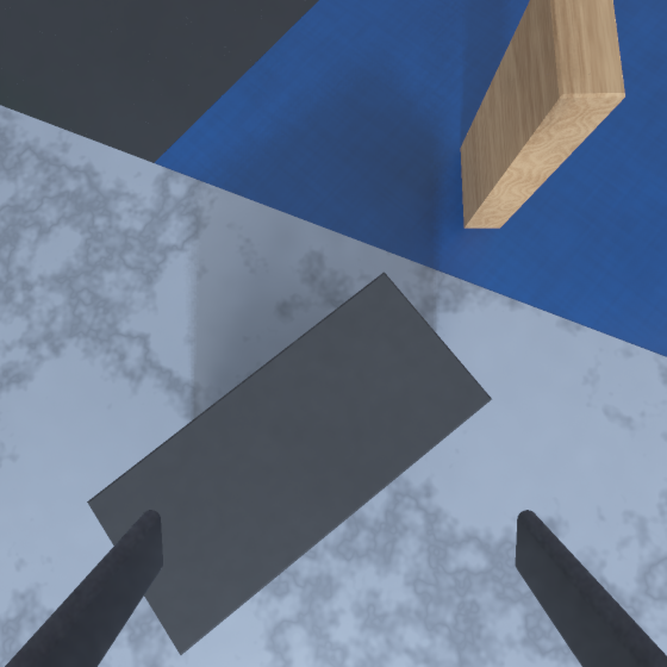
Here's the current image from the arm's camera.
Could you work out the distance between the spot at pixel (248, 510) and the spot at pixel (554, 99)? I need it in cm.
17

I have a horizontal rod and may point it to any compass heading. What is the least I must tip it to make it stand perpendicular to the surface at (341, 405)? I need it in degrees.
90

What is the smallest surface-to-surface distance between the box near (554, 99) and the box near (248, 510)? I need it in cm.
8

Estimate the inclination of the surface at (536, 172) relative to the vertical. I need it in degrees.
0

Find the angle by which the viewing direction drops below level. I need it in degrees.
81

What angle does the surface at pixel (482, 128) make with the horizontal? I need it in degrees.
90

